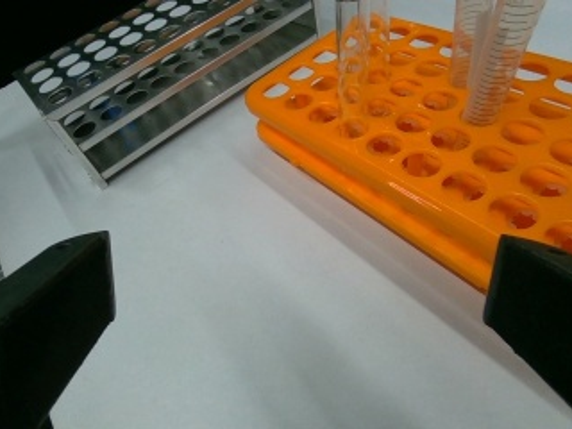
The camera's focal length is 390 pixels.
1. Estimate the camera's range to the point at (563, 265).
About 7.7cm
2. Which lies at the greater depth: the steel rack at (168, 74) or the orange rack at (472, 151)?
The steel rack
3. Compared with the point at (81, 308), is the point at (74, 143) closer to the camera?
No
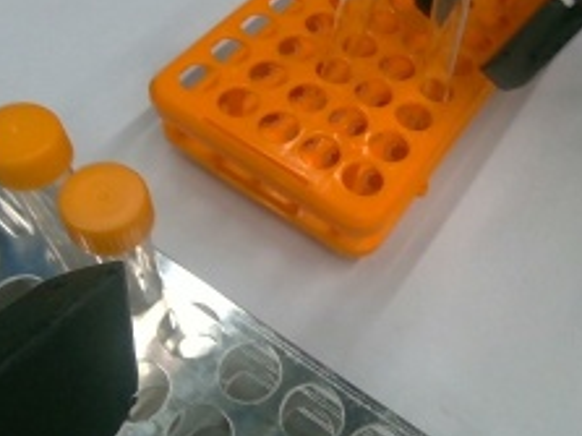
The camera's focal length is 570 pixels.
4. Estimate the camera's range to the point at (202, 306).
About 18.5cm
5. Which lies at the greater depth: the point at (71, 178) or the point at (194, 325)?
The point at (194, 325)
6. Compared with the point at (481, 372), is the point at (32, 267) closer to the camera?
Yes
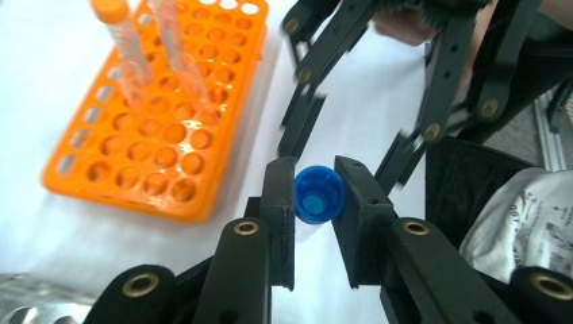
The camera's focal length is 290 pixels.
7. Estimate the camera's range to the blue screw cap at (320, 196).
About 10.0cm
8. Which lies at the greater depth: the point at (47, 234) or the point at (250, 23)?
The point at (250, 23)
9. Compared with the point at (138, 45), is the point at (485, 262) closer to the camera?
No
